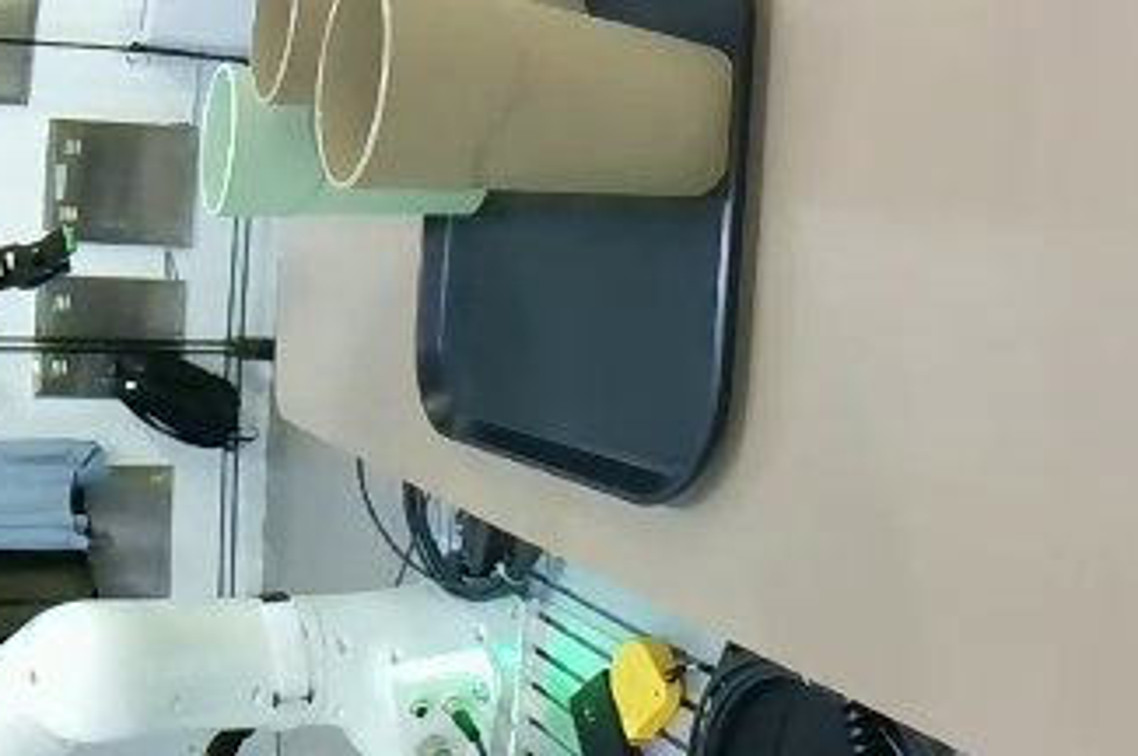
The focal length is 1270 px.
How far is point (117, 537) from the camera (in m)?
4.311
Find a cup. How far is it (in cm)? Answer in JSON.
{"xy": [456, 85], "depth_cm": 44.0}
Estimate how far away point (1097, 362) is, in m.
0.349
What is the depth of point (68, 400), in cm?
417.0
